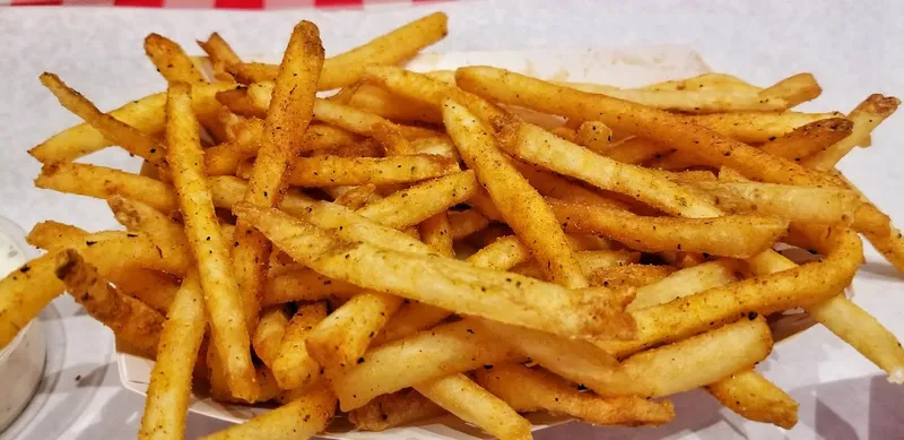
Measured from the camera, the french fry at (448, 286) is 8.9 in away.
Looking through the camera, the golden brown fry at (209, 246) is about 9.8 in away.
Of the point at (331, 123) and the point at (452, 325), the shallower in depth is the point at (452, 325).
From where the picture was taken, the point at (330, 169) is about 10.6 in away.
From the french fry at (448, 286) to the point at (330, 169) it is 2.4 in.
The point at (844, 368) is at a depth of 12.2 in.
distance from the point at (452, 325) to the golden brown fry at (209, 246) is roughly 2.3 in
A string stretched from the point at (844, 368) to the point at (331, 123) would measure 6.4 in.
